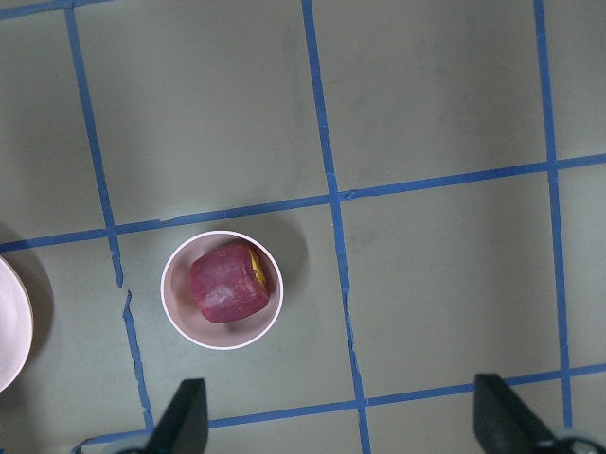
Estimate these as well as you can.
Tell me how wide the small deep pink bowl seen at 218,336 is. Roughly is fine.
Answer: Best guess: 12 cm.
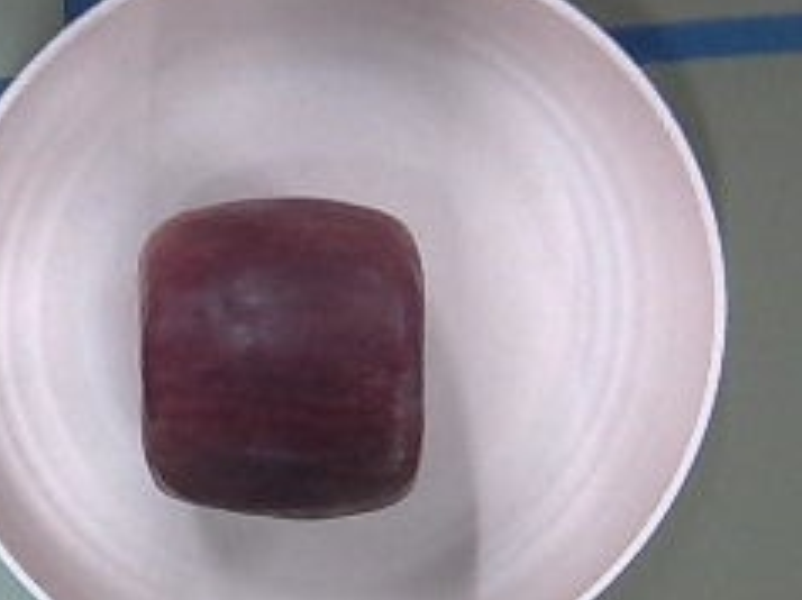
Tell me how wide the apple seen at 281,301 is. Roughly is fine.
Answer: Best guess: 6 cm.
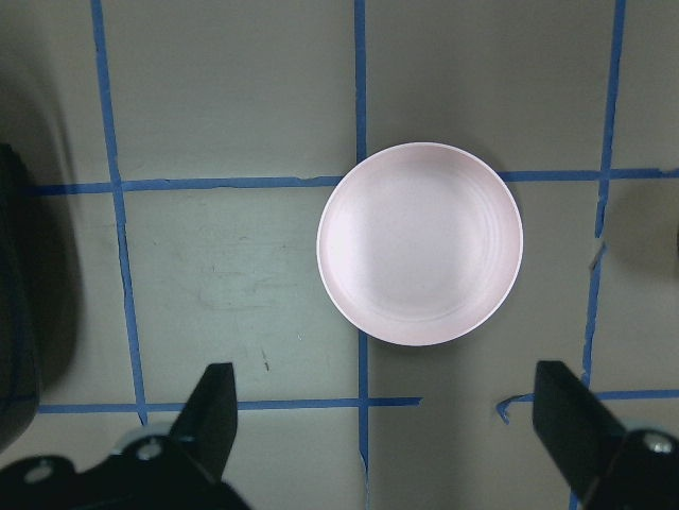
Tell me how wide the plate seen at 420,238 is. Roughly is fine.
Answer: Best guess: 19 cm.
